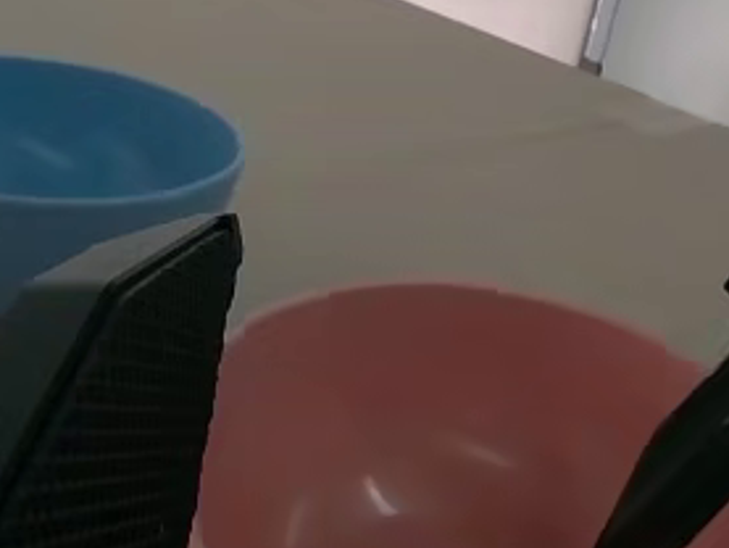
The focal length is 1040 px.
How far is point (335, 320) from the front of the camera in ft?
0.868

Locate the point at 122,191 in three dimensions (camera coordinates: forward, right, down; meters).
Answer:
(0.401, -0.090, -0.032)

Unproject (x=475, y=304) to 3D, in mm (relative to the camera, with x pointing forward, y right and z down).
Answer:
(275, 30, 8)

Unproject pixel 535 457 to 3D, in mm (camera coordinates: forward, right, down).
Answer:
(274, 45, 48)

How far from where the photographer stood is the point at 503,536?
0.264 m

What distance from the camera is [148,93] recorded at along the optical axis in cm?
40.2

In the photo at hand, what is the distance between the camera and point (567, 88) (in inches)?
28.07

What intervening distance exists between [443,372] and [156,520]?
0.196 m

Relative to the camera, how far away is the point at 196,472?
0.094m

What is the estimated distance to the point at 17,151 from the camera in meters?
0.398

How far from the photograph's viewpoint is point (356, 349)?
0.884 feet

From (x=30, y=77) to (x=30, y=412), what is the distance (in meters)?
0.354

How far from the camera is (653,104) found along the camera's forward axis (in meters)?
0.721

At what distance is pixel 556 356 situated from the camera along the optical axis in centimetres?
27.3

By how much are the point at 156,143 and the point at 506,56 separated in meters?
0.420
